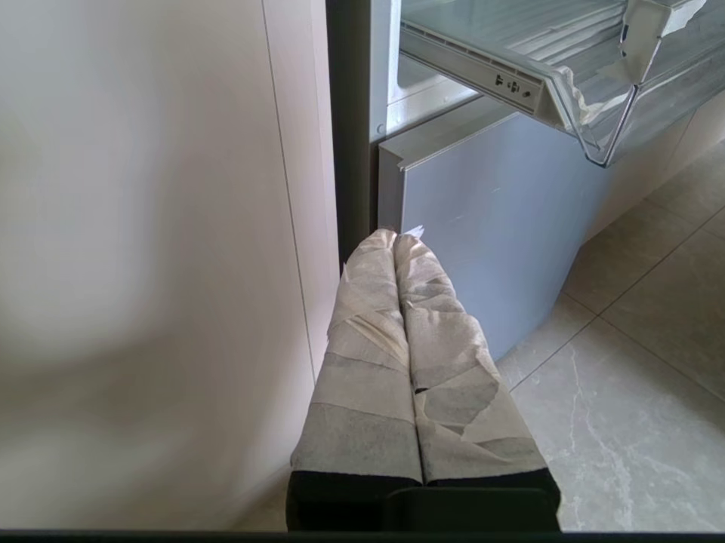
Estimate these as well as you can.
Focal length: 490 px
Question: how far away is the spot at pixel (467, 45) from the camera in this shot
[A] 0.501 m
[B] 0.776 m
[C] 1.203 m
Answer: A

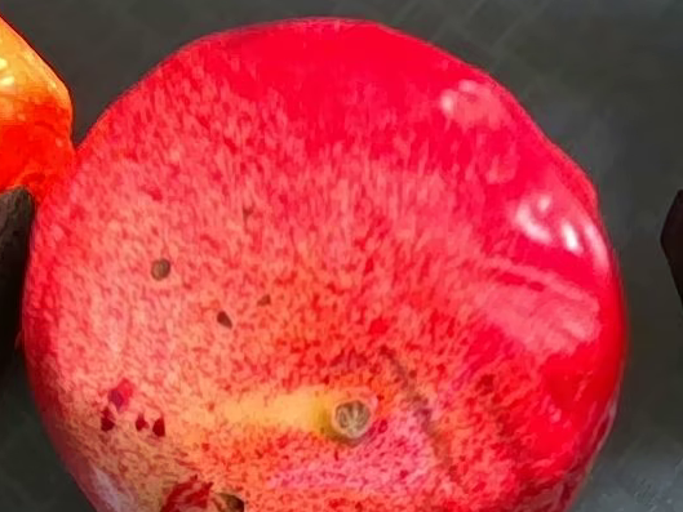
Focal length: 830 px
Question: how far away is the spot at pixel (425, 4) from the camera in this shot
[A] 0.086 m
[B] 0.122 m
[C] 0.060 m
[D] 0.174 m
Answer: D

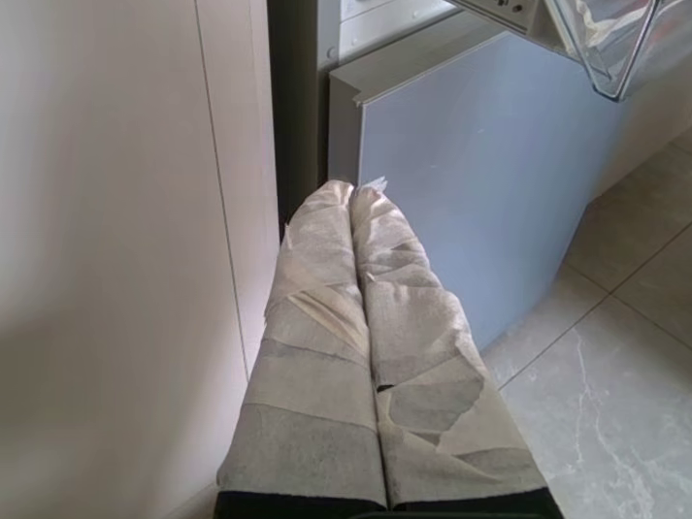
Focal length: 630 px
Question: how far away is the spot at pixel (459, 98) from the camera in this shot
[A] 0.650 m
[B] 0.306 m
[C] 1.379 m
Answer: A

